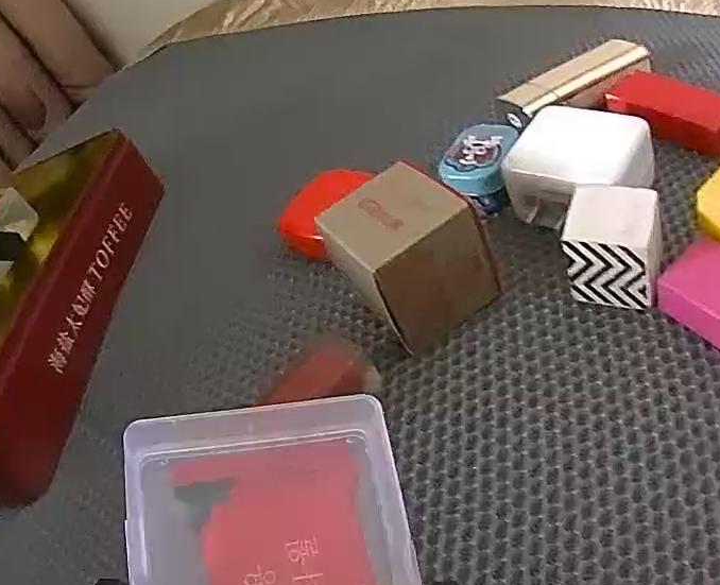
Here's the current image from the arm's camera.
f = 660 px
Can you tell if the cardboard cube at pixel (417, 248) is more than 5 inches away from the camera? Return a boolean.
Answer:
true
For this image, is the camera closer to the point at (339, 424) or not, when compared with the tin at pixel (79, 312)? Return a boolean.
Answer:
true
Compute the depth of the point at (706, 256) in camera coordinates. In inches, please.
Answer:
about 8.2 inches
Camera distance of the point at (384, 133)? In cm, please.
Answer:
about 36.5 centimetres
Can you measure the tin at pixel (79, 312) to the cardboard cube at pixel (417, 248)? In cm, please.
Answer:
about 18.9 centimetres
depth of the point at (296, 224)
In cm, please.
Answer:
about 29.8 centimetres
